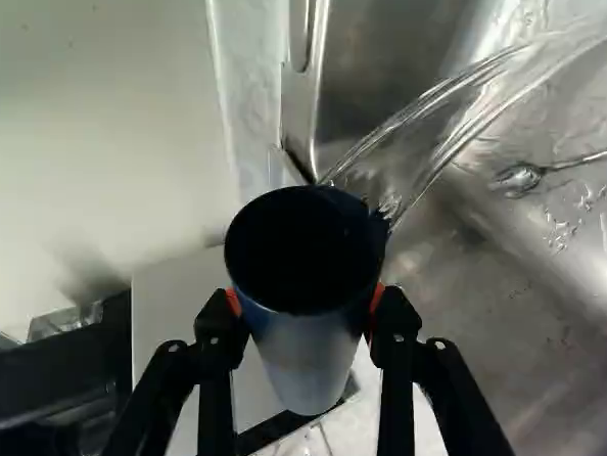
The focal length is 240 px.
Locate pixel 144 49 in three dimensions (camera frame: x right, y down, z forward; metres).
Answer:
(-0.213, -0.239, 0.329)

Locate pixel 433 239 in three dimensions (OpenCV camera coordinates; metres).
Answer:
(0.172, 0.016, 0.322)

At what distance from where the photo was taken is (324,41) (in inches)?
10.57

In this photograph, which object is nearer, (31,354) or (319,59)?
(319,59)

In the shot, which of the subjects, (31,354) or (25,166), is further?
(31,354)

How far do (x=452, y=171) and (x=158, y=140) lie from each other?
47.5 cm

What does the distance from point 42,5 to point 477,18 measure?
0.497 meters

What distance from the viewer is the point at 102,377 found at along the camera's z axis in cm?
38.8

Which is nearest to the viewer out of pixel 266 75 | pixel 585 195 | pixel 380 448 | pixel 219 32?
pixel 380 448

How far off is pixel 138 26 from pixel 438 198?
464mm

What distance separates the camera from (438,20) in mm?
283

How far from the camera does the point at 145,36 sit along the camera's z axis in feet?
1.051

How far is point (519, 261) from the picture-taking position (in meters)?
0.297

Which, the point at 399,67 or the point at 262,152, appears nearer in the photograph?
the point at 399,67

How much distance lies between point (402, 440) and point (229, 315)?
3.63 inches

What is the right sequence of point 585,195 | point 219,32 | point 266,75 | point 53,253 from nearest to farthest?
point 585,195 < point 219,32 < point 266,75 < point 53,253

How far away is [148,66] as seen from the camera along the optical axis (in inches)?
13.54

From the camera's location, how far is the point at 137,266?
0.582 m

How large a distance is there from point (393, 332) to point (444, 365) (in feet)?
0.080

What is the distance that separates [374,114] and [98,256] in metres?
0.608

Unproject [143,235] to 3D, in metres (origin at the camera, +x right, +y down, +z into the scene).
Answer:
(-0.347, 0.017, 0.530)

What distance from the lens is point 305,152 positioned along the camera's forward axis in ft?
1.231

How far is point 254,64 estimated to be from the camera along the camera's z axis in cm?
36.8
